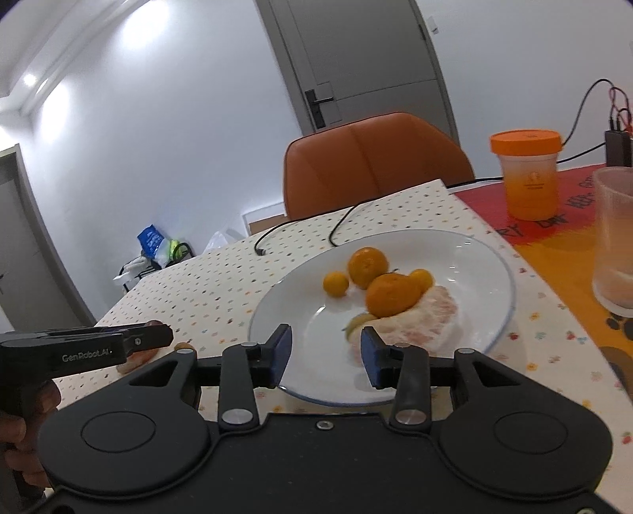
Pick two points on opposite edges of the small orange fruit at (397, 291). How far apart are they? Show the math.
Physical span ≈ 4.4 cm
Edge pixels: (365, 303), (419, 283)
Span in pixels = √((419 − 365)² + (303 − 283)²) = 58 px
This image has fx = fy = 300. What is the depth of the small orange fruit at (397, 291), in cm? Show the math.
Depth = focal length × physical span / span in pixels = 300 × 4.4 / 58 = 22.8 cm
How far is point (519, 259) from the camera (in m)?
0.240
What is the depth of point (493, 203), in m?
0.388
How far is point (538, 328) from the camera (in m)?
0.170
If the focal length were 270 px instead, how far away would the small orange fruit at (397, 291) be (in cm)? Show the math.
Depth = focal length × physical span / span in pixels = 270 × 4.4 / 58 = 20.5 cm
